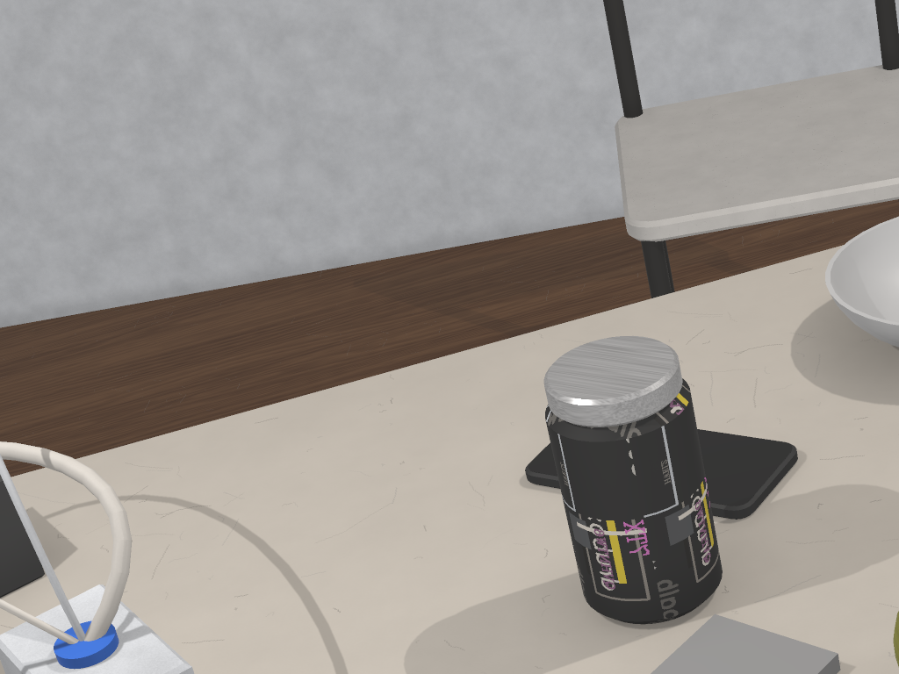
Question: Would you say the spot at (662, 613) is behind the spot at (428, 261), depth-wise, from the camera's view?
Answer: No.

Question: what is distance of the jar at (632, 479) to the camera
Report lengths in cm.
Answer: Roughly 93.8 cm.

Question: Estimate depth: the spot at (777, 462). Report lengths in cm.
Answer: Roughly 107.4 cm.

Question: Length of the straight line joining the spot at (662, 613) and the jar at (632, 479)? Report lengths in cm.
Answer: Roughly 7.8 cm.

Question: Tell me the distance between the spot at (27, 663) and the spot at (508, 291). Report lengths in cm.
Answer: Roughly 278.3 cm.

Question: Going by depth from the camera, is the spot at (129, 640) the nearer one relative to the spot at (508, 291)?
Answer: Yes.

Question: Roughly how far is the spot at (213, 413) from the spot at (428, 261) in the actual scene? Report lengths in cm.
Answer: Roughly 58.6 cm.

